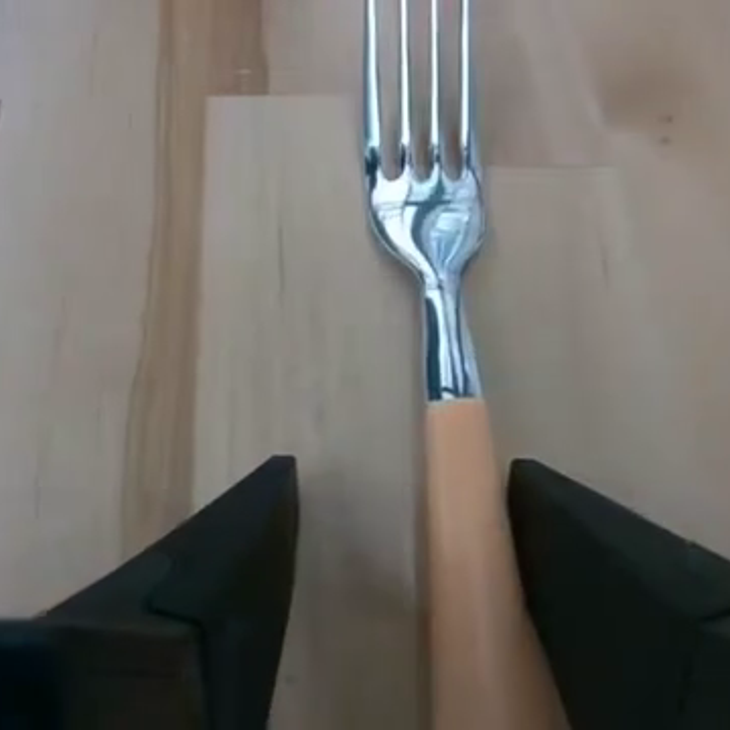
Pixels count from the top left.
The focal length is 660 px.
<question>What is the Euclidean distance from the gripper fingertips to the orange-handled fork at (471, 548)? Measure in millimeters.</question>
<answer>15 millimetres.</answer>
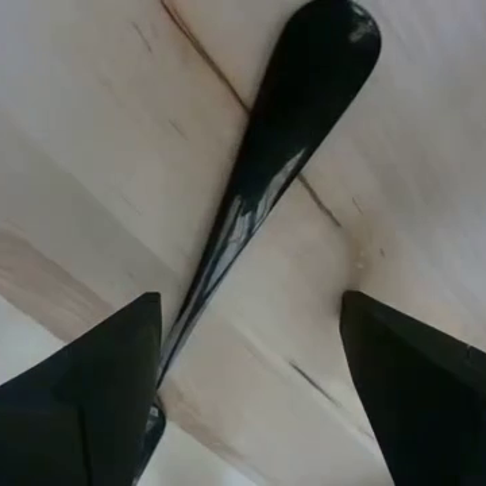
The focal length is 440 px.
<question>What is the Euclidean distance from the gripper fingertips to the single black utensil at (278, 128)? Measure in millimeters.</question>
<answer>48 millimetres.</answer>
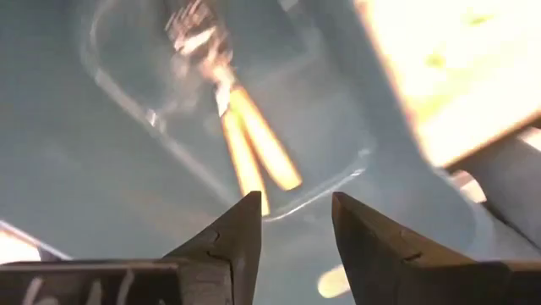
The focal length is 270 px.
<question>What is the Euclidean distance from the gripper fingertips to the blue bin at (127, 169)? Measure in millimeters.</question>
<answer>129 millimetres.</answer>
